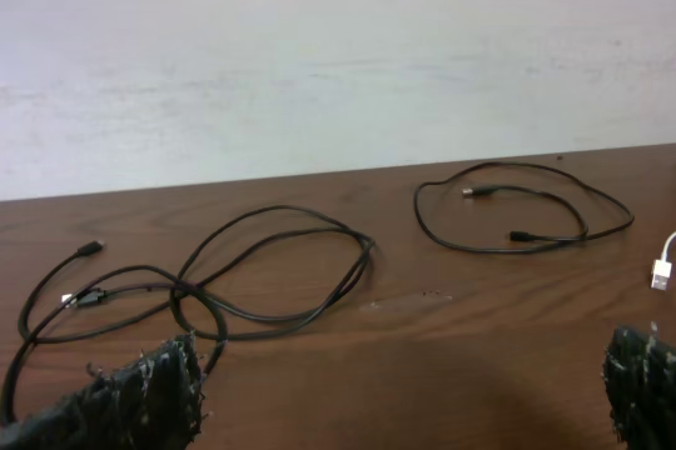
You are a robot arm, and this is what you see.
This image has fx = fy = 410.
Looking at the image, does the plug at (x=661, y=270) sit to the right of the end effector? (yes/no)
yes
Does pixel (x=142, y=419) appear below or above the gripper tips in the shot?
below
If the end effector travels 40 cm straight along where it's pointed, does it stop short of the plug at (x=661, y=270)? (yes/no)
no
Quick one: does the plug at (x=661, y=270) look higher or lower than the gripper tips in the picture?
higher
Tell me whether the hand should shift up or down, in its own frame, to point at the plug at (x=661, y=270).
down
